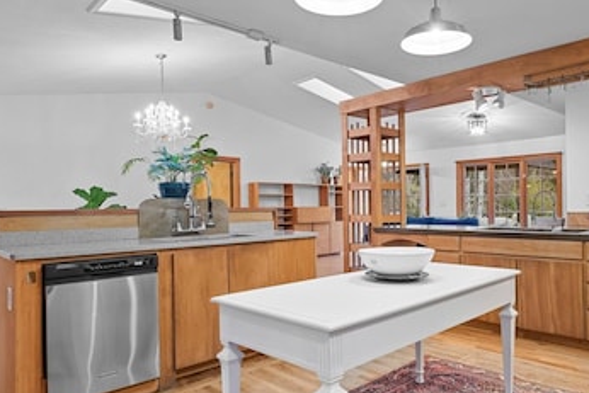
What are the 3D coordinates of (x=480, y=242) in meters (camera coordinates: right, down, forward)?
(1.61, 0.39, 3.79)

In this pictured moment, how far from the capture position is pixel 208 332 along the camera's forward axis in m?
3.11

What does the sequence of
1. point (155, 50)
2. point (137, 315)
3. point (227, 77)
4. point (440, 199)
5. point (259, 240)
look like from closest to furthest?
1. point (137, 315)
2. point (259, 240)
3. point (155, 50)
4. point (227, 77)
5. point (440, 199)

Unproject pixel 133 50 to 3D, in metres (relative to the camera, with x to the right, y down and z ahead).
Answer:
(-1.71, -1.60, 5.32)

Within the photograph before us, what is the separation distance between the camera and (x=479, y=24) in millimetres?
3079

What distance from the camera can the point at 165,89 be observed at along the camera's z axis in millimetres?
8053

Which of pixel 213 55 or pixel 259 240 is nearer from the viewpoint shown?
pixel 259 240

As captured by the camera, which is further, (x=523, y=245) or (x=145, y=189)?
(x=145, y=189)

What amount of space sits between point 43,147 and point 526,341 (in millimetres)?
6849

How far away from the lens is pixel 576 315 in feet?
10.5

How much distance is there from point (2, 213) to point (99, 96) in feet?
17.3

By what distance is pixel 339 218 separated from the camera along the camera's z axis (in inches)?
425

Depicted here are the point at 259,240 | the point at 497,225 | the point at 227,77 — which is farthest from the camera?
the point at 227,77

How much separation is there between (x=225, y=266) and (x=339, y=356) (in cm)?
188

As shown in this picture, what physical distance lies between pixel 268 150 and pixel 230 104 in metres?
1.18

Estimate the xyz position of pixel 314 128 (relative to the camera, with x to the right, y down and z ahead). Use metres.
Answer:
(0.48, -1.45, 9.84)

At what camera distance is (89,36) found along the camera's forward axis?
4637mm

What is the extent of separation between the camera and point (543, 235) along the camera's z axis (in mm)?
3400

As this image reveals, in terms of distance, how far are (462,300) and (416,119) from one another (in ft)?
22.0

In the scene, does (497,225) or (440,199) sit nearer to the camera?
(497,225)

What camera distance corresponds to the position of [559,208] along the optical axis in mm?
7855

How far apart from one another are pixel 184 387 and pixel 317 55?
2.76 metres

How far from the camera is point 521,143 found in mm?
8189
